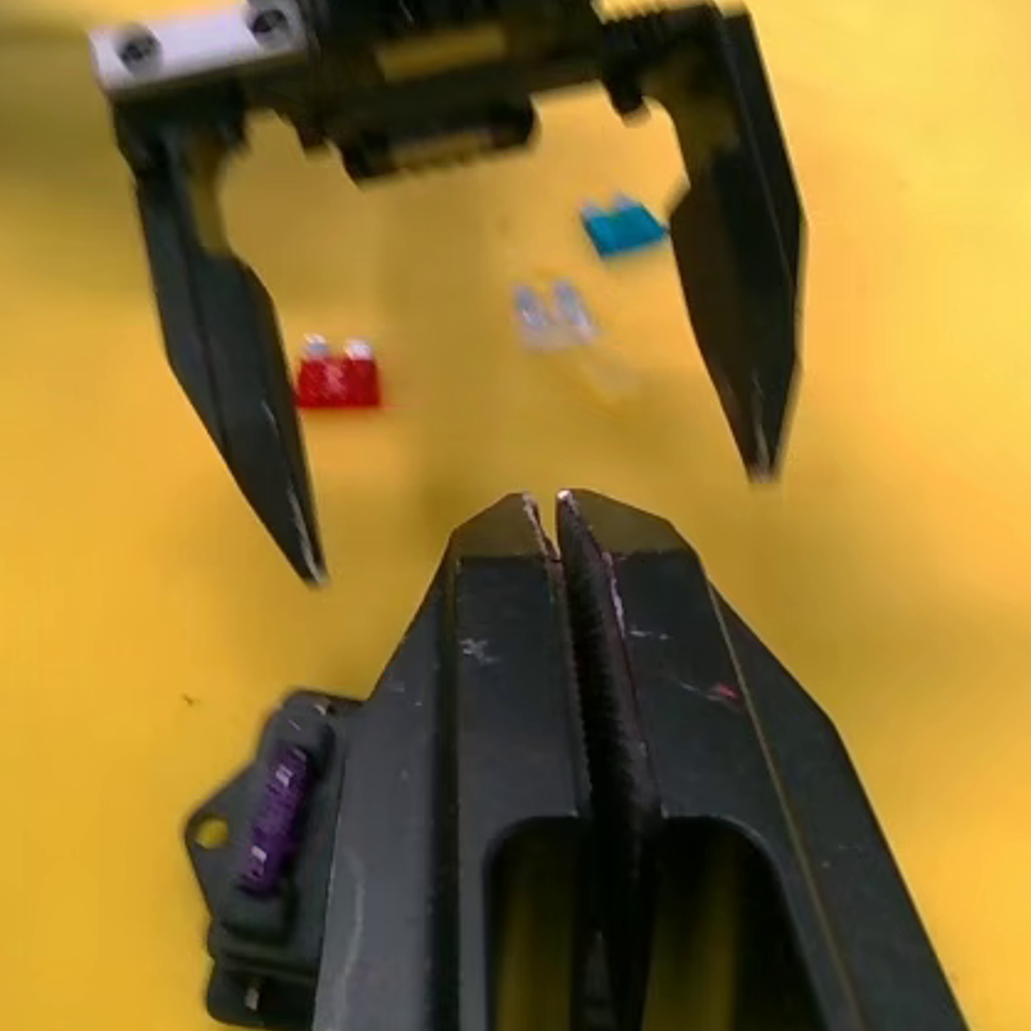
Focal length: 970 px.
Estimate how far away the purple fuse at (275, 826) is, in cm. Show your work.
Actual size ≈ 2.2 cm
Edge pixels: (258, 893), (296, 748)
Size in pixels = √((296 - 258)² + (893 - 748)²) = 150 px
Distance = focal length · actual size / size in pixels = 970 · 2.2 / 150 = 14.2 cm
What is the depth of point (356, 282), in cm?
22.7
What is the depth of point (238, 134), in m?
0.155
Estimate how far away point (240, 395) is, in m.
0.148
